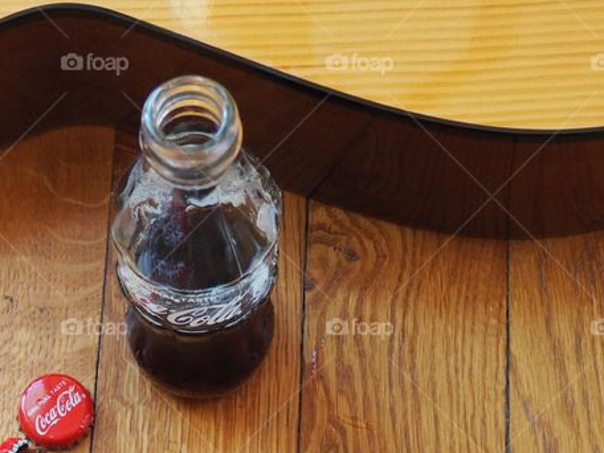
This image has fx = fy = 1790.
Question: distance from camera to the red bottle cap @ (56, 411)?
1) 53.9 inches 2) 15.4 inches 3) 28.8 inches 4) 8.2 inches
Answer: 3

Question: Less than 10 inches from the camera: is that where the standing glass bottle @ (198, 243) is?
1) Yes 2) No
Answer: 2

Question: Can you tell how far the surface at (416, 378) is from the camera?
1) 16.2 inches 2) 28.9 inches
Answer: 2

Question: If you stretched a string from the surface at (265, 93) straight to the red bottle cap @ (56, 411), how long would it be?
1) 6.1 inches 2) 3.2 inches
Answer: 1

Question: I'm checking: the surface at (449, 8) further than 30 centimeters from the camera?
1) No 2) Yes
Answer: 2

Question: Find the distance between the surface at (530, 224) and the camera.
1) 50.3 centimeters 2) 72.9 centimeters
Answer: 2

